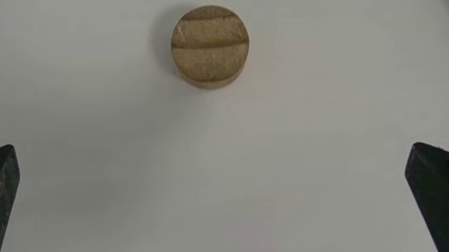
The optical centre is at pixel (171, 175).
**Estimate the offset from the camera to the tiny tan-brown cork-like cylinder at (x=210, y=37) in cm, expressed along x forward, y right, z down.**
21.9, 1.6, -5.7

